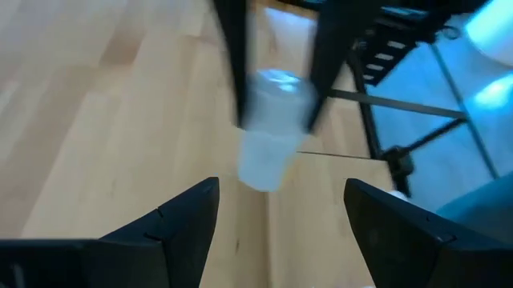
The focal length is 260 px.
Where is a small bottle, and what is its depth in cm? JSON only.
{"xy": [282, 96], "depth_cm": 12.1}
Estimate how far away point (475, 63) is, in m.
2.413
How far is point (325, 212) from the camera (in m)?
0.341
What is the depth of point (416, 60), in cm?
217.0
